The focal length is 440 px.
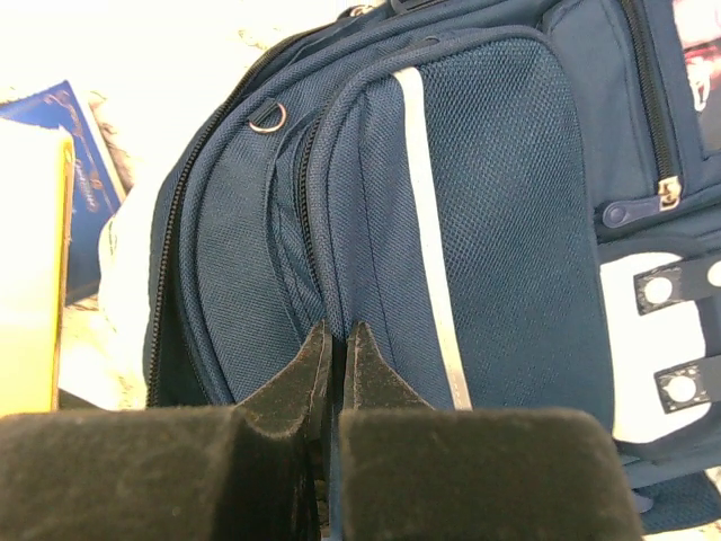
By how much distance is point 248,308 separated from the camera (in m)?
0.151

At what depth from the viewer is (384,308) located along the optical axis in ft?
0.469

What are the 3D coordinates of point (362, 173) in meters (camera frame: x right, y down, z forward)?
(-0.001, -0.031, 0.135)

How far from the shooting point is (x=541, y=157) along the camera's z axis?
0.143 m

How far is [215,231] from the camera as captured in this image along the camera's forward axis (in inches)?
5.96

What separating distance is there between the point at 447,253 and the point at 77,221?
28.1 cm

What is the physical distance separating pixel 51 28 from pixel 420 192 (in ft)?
1.141

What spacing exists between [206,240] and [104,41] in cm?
27.4

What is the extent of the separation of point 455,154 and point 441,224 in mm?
22

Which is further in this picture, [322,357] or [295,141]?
[295,141]

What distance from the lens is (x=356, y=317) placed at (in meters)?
0.137

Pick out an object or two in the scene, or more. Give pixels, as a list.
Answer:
- zip [304,218]

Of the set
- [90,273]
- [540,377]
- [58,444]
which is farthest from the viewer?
[90,273]

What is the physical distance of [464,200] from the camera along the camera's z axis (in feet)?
0.462

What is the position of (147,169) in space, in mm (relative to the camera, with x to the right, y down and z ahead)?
(-164, -79, 332)

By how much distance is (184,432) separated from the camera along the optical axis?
3.3 cm

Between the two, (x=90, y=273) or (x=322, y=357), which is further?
(x=90, y=273)

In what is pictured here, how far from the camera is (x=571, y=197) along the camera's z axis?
0.148 metres
